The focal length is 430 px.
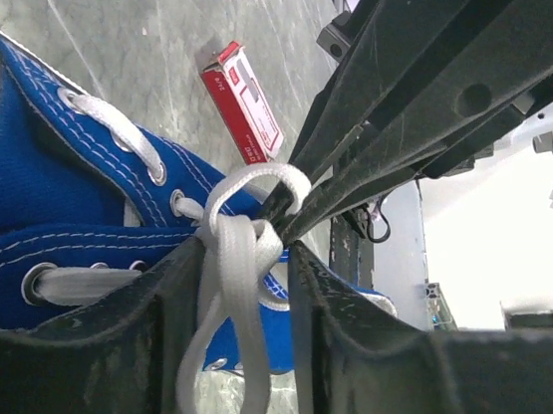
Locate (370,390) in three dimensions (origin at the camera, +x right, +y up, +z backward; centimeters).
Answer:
(1.1, -2.1, -5.0)

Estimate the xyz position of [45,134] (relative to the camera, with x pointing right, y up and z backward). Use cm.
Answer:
(-5.7, 1.8, -10.2)

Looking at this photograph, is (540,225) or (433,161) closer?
(433,161)

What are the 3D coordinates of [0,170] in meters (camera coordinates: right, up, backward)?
(-0.059, 0.008, -0.088)

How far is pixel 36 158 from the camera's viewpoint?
0.322 feet

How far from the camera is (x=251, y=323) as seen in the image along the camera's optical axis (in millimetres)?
115

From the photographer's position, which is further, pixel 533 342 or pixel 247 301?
pixel 247 301

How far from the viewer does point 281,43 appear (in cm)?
37.9

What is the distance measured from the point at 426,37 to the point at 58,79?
0.107m

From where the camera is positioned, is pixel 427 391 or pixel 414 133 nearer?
pixel 427 391

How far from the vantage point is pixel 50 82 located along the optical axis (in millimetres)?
113

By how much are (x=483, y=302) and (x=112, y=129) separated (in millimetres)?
2451

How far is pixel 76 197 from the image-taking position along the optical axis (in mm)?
107

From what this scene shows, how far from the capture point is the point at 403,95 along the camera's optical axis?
126mm

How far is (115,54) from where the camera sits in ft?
0.615

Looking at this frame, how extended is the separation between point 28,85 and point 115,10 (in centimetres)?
11.3

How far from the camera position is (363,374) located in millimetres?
47

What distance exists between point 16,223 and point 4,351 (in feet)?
0.198

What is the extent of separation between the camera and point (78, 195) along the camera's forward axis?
108mm

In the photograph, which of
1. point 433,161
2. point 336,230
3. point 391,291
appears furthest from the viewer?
point 391,291

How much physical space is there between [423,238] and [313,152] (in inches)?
34.70

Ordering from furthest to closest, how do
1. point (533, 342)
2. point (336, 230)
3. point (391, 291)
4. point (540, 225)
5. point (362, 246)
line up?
point (540, 225) → point (391, 291) → point (362, 246) → point (336, 230) → point (533, 342)

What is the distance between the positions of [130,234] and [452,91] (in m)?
0.097
